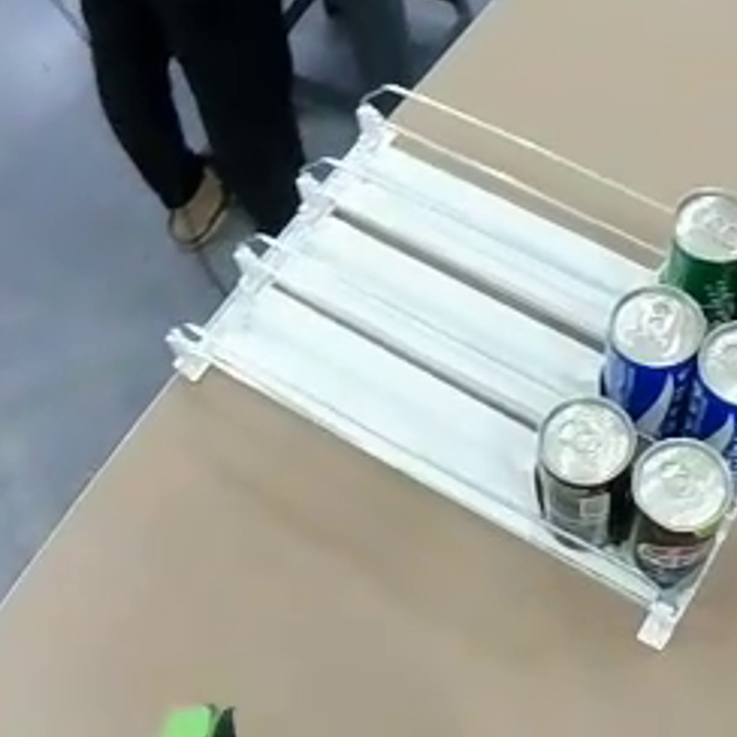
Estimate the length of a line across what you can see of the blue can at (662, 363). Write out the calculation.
Real size ≈ 4.5 cm
Endpoints: (609, 353), (692, 370)
Size in pixels = √((692 - 609)² + (370 - 353)²) = 85 px
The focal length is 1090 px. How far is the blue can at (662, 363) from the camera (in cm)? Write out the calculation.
Distance from the camera = focal length × real size / size in pixels = 1090 × 4.5 / 85 = 57.7 cm
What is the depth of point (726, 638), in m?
0.65
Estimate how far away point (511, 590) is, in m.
0.66
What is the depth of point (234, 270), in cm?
179.2
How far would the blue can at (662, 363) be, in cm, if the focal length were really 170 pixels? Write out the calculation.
Distance from the camera = focal length × real size / size in pixels = 170 × 4.5 / 85 = 9.0 cm
